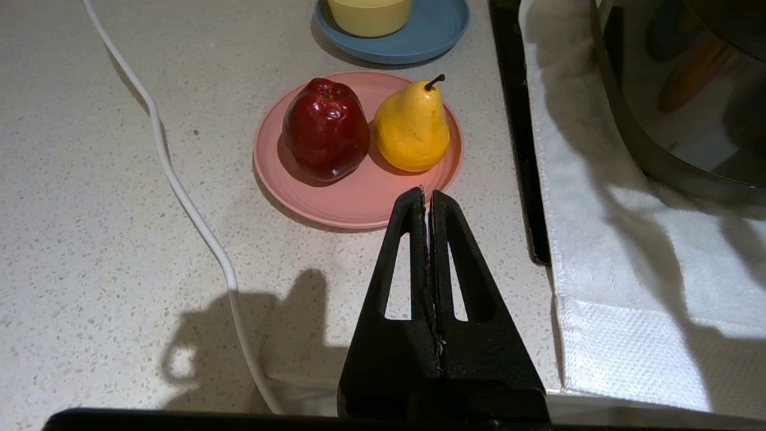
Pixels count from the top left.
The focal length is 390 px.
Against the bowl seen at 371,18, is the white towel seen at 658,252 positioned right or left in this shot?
right
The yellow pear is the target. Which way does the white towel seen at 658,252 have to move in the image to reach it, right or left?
left
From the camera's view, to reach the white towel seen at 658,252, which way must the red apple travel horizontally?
right
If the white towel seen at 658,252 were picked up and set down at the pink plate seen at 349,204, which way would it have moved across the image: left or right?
left
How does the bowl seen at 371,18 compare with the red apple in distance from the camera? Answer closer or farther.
farther
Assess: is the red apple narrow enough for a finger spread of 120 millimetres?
yes
